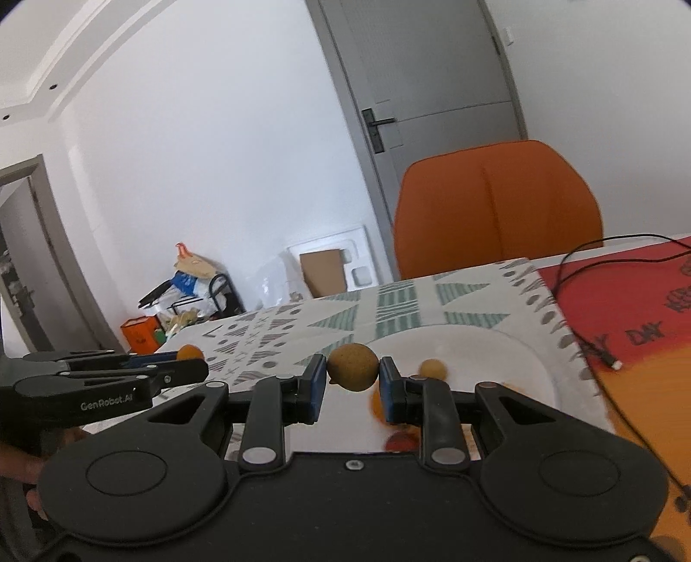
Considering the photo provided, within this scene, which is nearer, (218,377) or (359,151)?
(218,377)

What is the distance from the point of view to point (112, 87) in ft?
4.821

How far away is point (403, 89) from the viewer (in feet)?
4.425

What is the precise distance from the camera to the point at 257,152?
5.229 ft

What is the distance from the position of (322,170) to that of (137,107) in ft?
4.593

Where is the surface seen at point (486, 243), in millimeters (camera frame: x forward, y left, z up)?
(668, -291, 93)

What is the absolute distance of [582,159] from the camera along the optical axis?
0.886m

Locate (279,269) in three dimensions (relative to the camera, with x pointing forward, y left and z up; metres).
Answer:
(1.681, 0.404, 0.086)

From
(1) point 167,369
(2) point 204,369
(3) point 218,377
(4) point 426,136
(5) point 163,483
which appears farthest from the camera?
(4) point 426,136

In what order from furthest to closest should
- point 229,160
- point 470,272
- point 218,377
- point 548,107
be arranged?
1. point 229,160
2. point 548,107
3. point 470,272
4. point 218,377

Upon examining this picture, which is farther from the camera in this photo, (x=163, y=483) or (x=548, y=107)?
(x=548, y=107)

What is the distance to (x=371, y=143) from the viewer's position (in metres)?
1.491

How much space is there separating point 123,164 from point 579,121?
2.578 meters

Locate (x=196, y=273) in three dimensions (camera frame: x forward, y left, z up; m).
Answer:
(1.789, 0.962, 0.077)

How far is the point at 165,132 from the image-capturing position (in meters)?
1.588

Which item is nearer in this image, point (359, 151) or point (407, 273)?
point (407, 273)

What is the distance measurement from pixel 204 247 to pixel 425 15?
1858 mm

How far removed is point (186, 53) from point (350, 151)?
1.229 meters

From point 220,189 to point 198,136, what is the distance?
366 mm

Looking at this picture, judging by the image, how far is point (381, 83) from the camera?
4.426 feet

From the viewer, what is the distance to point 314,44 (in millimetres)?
1293

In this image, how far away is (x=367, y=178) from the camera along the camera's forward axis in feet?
5.146

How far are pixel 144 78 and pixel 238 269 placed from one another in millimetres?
1498
